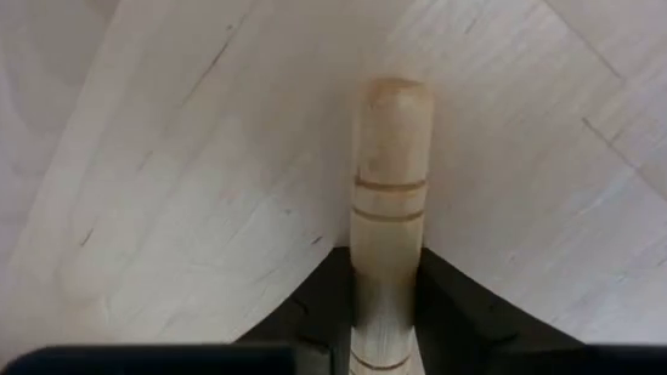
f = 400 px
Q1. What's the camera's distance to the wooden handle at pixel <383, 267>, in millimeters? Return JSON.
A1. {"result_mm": 86}

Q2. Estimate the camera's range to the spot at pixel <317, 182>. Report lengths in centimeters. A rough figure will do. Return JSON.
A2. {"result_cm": 9}

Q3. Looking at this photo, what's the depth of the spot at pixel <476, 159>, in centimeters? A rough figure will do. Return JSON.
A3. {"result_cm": 9}

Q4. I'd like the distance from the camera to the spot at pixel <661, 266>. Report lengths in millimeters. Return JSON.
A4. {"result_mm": 104}

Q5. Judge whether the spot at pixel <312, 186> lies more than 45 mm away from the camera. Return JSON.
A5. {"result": true}

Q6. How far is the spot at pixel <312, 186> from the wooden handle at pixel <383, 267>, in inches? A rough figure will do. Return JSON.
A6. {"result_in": 1}

